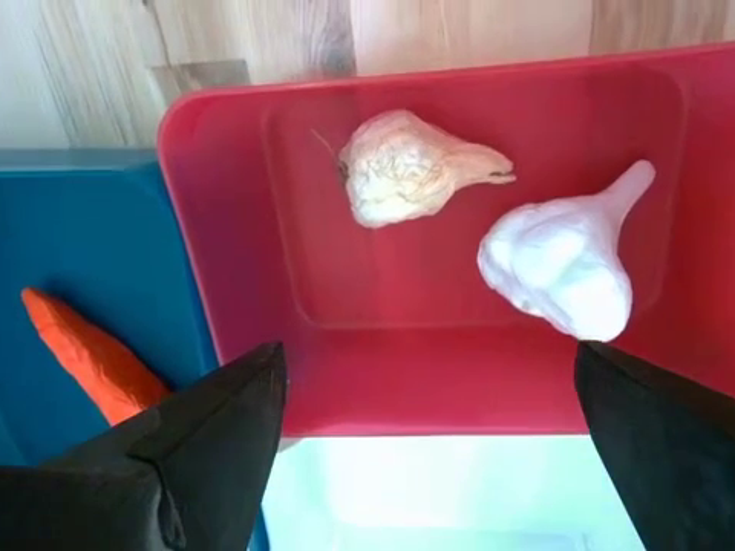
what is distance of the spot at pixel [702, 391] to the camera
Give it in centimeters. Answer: 7.7 centimeters
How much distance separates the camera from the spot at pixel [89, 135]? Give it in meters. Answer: 0.221 meters
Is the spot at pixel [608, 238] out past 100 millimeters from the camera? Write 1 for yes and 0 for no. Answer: 1
